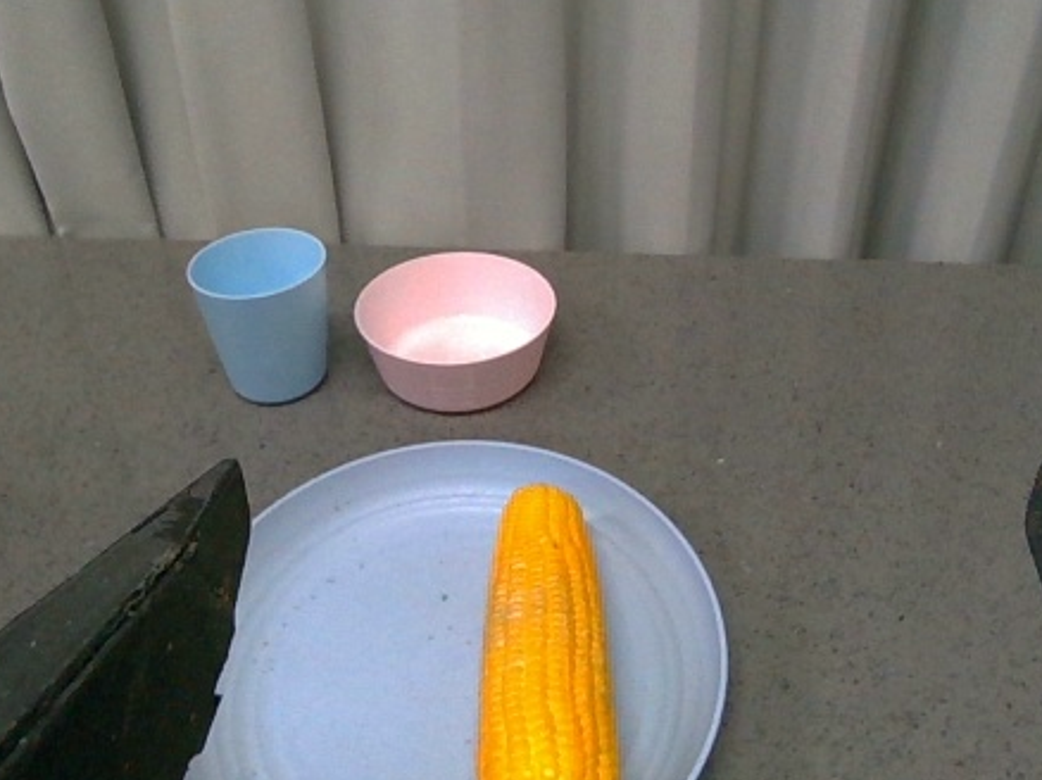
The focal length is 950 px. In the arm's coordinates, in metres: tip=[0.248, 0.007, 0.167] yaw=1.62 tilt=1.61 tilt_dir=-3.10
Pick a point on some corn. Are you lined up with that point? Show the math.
Corn: at (545, 655)
Spot straight below the gripper: below the image
Offset right in the image ≈ -0.012 m
Offset up in the image ≈ 0.166 m
Image right, in the arm's axes = (cos(yaw), sin(yaw)) = (cos(1.62), sin(1.62)) = (-0.049, 0.999)
Image up, in the arm's axes = (-sin(yaw), cos(yaw)) = (-0.999, -0.049)
Move = offset right × image right + offset up × image up = -0.012 × (-0.049, 0.999) + 0.166 × (-0.999, -0.049) = (-0.165, -0.020) m
Goal = tip + move = (0.248, 0.007) + (-0.165, -0.020) = (0.083, -0.013) m
Distance to move = √((-0.165)² + (-0.020)²) = 0.166 m
Lined up (within 0.02 m)? 0.166 ≥ 0.02, so no
